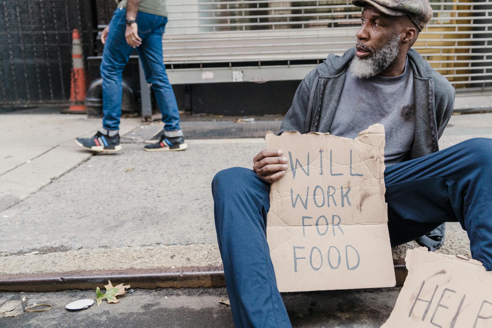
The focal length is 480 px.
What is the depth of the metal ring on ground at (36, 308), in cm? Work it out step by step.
Edge pixels: (24, 308), (52, 307)
Physical size ≈ 12.8 cm
Apparent size = √((52 − 24)² + (308 − 307)²) = 28 px
Depth = focal length × physical size ÷ apparent size = 480 × 12.8 ÷ 28 = 219.4 cm
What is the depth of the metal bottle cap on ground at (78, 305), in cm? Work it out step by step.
Edge pixels: (65, 307), (94, 301)
Physical size ≈ 13.8 cm
Apparent size = √((94 − 65)² + (307 − 301)²) = 30 px
Depth = focal length × physical size ÷ apparent size = 480 × 13.8 ÷ 30 = 220.8 cm
